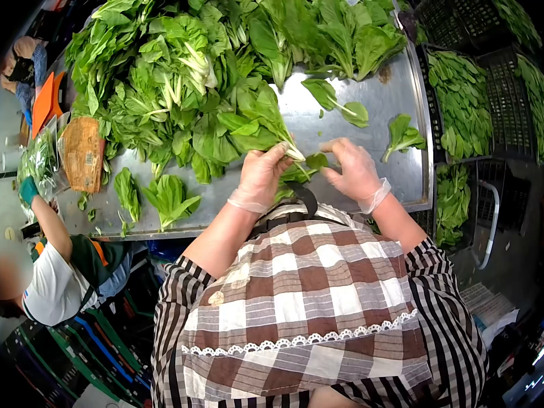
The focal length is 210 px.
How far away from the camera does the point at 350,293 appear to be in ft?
0.611

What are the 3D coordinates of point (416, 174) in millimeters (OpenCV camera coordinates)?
(386, -80, 460)

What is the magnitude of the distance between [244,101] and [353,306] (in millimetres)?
337

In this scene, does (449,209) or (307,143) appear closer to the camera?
(307,143)

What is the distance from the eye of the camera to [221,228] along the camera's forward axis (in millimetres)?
326

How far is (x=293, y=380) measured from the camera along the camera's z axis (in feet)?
0.411

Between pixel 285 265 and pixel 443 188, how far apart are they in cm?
87.4

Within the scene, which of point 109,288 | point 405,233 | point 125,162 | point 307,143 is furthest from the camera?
point 109,288

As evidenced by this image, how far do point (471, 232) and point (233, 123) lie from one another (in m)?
1.061

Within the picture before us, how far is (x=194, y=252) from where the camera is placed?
1.033 ft

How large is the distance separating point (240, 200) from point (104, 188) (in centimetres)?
60.7

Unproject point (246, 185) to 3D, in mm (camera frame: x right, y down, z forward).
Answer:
(-44, -31, 349)

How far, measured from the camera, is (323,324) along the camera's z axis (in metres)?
0.171

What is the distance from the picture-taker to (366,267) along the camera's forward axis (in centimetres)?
19.8

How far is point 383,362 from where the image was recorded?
124mm

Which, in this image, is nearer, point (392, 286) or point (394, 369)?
point (394, 369)

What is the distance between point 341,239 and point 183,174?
0.454m

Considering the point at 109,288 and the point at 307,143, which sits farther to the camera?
the point at 109,288

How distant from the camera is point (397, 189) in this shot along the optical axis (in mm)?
478

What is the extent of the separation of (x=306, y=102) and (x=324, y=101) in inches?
1.79

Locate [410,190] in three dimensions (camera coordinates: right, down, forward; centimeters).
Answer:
(37.2, -3.8, 47.0)

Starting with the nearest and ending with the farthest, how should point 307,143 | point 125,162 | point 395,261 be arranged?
point 395,261 < point 307,143 < point 125,162

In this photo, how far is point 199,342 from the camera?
0.164 metres
